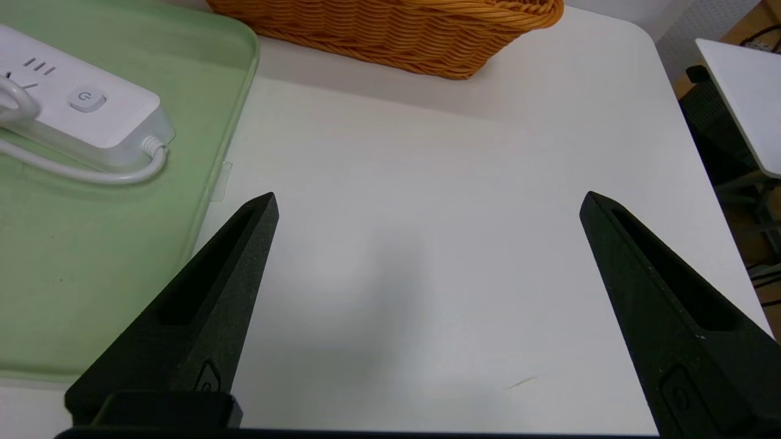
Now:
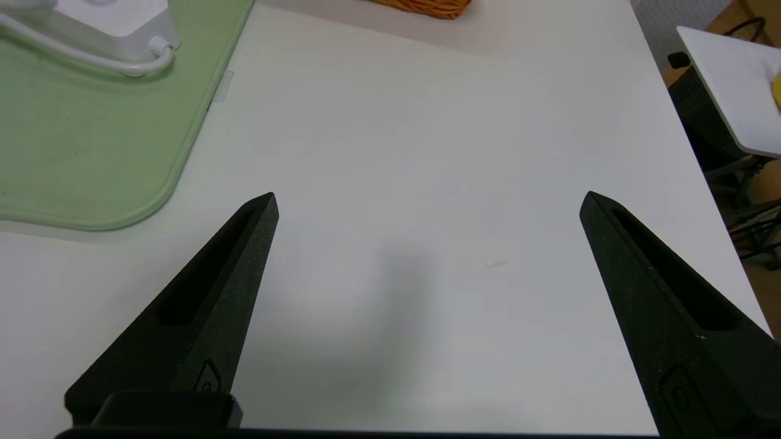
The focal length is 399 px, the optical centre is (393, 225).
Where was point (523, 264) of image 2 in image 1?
[551, 380]
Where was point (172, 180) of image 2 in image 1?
hidden
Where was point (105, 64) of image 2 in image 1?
[92, 177]
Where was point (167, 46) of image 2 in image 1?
[160, 147]
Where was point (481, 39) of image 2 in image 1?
[498, 101]
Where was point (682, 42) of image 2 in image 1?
[700, 58]
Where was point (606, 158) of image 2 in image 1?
hidden
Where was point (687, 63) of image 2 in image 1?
[705, 78]
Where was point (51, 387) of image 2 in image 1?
out of view
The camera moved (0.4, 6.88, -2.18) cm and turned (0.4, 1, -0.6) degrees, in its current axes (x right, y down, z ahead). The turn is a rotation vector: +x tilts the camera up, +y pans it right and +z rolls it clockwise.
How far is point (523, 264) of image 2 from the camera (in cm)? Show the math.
In image 1: (551, 380)
Lens distortion: small
Without the rotation = (551, 380) rotated by (-0.4, -1, 0.6) degrees = (542, 384)
Parallax in y = 384 - 264 = 120 px
Pixels from centre = 384 - 225 = 159 px
Depth = (focal length × move down - pixels from centre × move ahead) / parallax = (399 × 6.88 - 159 × (-2.18)) / 120 = (2745.12 - (-346.62)) / 120 = 3091.74 / 120 = 25.8 cm
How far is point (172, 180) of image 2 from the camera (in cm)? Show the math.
In image 1: hidden, so can't triangulate
Depth ≈ 22.4 cm
